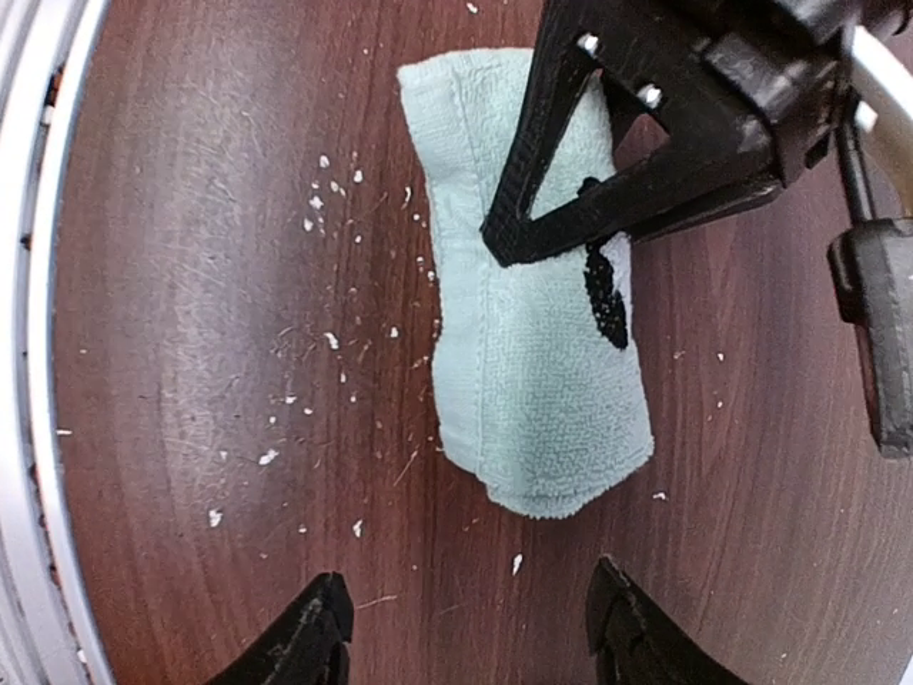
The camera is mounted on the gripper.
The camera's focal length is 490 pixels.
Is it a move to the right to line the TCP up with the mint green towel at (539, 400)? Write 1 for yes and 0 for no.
1

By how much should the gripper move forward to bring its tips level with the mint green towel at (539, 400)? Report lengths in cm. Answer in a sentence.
Along the tool axis, the mint green towel at (539, 400) sits beyond the tool tip by 4.1 cm.

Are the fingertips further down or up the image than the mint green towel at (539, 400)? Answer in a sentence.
In the image, the fingertips appear further down.

